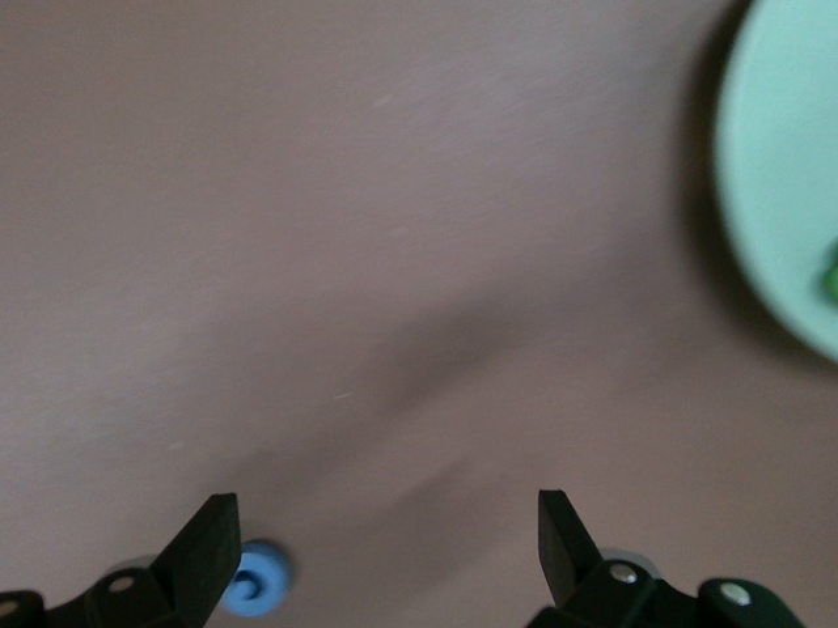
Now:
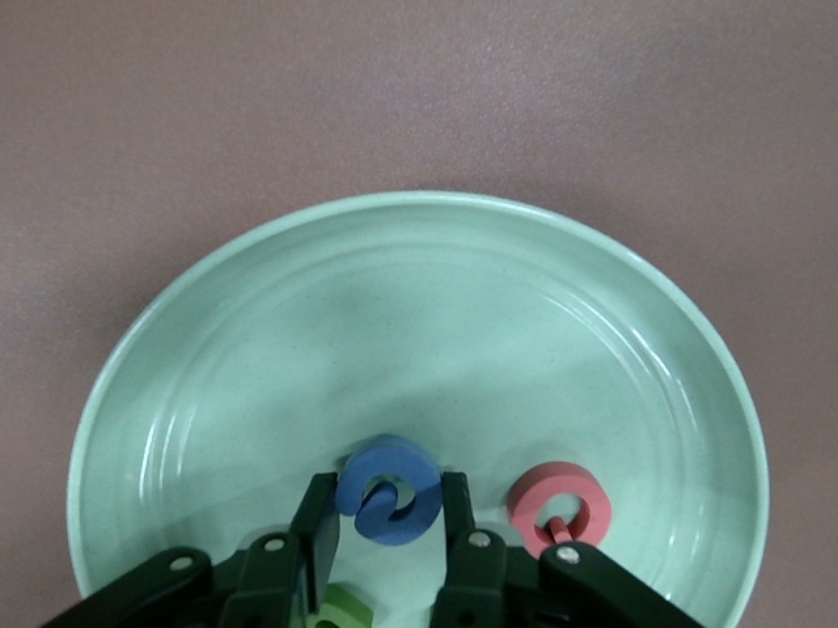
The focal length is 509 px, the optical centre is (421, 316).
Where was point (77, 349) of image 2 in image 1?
[657, 68]
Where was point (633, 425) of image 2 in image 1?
out of view
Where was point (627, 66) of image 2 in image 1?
out of view
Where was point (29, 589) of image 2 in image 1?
[627, 287]
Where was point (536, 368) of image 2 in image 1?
out of view
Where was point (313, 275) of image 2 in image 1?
out of view
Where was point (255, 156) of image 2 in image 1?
out of view
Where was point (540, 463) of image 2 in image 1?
out of view
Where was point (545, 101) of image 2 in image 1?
out of view
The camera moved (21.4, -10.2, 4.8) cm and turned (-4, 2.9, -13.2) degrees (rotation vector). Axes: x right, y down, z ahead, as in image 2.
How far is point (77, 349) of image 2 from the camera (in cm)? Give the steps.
Match in image 1: (657, 68)
Lens distortion: small
Corrected for the turn = (657, 68) rotated by (4, -2.9, 13.2) degrees = (688, 89)
Shift in x = 688 − 77 = 611 px
Pixels from centre = 688 − 421 = 267 px
Depth = (focal length × move right − pixels from centre × move ahead) / shift = (509 × 21.4 − 267 × 4.8) / 611 = (10892.6 − 1281.6) / 611 = 9611 / 611 = 15.7 cm
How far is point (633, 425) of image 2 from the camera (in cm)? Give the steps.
Match in image 1: out of view, so can't triangulate
Depth by eye ≈ 15.9 cm
